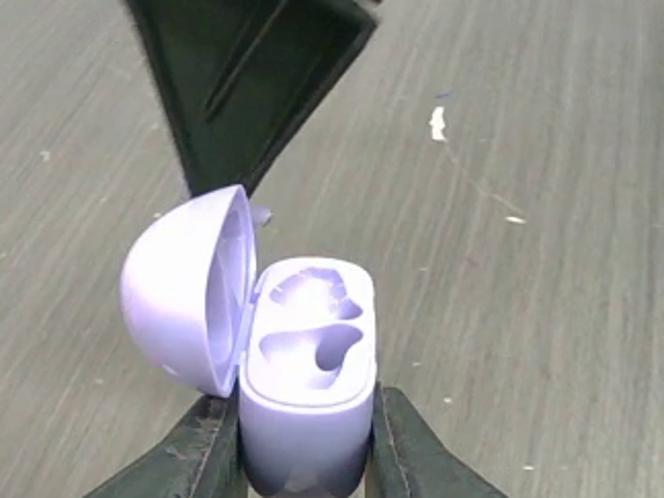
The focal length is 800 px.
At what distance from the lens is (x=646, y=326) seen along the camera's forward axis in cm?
34.2

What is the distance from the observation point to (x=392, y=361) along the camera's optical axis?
35.0 cm

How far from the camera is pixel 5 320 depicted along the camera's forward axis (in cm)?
40.9

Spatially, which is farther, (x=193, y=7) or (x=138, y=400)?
(x=138, y=400)

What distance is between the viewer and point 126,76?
0.56m

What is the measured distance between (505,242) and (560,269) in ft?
0.10

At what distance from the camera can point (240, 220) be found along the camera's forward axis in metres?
0.14

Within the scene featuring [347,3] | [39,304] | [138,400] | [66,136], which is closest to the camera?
[347,3]

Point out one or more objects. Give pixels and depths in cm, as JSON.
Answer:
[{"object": "case", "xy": [308, 396], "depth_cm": 11.2}]

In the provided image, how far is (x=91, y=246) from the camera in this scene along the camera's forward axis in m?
0.44

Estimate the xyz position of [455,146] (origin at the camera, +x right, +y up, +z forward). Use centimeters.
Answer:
(6.8, 5.6, 44.8)

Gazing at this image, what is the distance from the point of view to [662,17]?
0.50m

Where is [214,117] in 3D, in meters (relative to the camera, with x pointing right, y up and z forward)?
(-0.033, 0.036, 0.226)

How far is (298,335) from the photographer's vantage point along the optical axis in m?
0.13

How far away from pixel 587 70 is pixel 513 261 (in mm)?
158

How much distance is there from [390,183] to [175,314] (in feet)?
1.08

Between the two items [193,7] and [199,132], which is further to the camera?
[199,132]

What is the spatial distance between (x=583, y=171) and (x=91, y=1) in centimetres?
43.1
